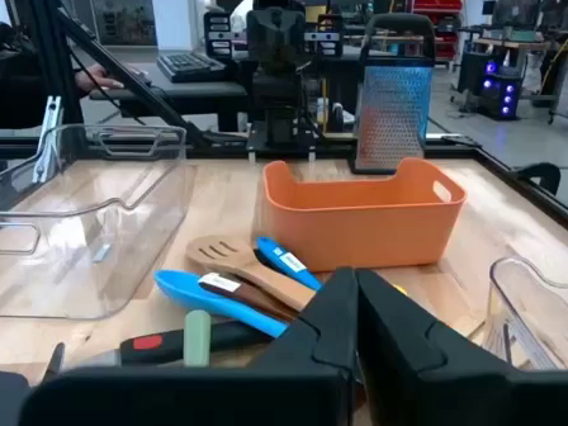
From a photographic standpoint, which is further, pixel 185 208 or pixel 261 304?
pixel 185 208

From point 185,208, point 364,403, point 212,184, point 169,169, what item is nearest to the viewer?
point 364,403

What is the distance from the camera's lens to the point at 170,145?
0.738 meters

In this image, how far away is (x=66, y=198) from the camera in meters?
0.592

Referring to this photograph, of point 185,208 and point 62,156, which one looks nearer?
point 185,208

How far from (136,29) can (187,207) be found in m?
5.166

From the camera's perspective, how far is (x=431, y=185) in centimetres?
48.1

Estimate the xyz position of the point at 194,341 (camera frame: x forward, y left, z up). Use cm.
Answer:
(29.7, 6.2, -9.1)

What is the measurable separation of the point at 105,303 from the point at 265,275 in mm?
137

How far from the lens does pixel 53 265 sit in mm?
346

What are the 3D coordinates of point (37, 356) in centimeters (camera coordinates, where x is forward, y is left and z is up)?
(32.7, 18.5, -10.9)

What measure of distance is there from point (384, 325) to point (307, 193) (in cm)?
47.0

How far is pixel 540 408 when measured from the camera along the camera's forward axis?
34 millimetres

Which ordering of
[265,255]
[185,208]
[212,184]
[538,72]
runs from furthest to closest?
[538,72], [212,184], [185,208], [265,255]

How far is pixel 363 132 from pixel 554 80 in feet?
15.657

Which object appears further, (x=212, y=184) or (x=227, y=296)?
(x=212, y=184)

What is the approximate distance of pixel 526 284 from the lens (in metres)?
0.402

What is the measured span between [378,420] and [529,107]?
5.590 meters

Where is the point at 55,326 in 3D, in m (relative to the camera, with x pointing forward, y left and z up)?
(0.358, 0.189, -0.094)

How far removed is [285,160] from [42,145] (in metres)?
0.382

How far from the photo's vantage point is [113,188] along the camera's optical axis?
62.6 cm

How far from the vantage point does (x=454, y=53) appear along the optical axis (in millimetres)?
5089

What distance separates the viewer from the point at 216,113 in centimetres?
104.6
